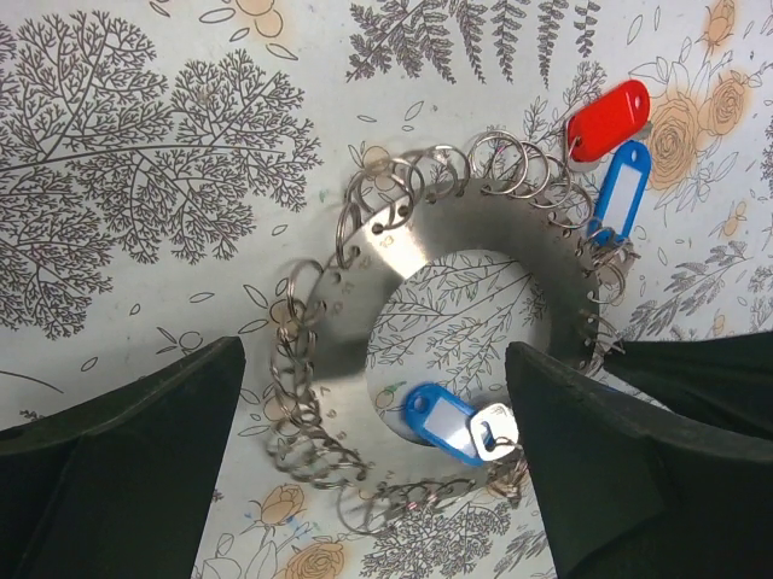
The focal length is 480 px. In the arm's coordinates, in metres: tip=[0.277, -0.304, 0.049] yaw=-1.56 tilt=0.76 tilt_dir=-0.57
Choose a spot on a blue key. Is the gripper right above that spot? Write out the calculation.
Blue key: at (619, 193)
Where the gripper would land: (337, 324)
Offset right in the image ≈ 0.133 m
Offset up in the image ≈ 0.046 m
Image right, in the arm's axes = (cos(yaw), sin(yaw)) = (cos(-1.56), sin(-1.56)) = (0.011, -1.000)
Image up, in the arm's axes = (-sin(yaw), cos(yaw)) = (1.000, 0.011)
Move = offset right * image right + offset up * image up = 0.133 * (0.011, -1.000) + 0.046 * (1.000, 0.011) = (0.047, -0.132) m
Goal = tip + move = (0.277, -0.304) + (0.047, -0.132) = (0.324, -0.436) m
Distance to move = sqrt(0.047^2 + (-0.132)^2) = 0.140 m
Lined up (within 0.02 m)? 0.140 >= 0.02, so no
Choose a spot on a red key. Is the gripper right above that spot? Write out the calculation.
Red key: at (608, 118)
Where the gripper would land: (337, 324)
Offset right in the image ≈ 0.117 m
Offset up in the image ≈ 0.076 m
Image right, in the arm's axes = (cos(yaw), sin(yaw)) = (cos(-1.56), sin(-1.56)) = (0.011, -1.000)
Image up, in the arm's axes = (-sin(yaw), cos(yaw)) = (1.000, 0.011)
Move = offset right * image right + offset up * image up = 0.117 * (0.011, -1.000) + 0.076 * (1.000, 0.011) = (0.077, -0.116) m
Goal = tip + move = (0.277, -0.304) + (0.077, -0.116) = (0.354, -0.420) m
Distance to move = sqrt(0.077^2 + (-0.116)^2) = 0.139 m
Lined up (within 0.02 m)? 0.139 >= 0.02, so no
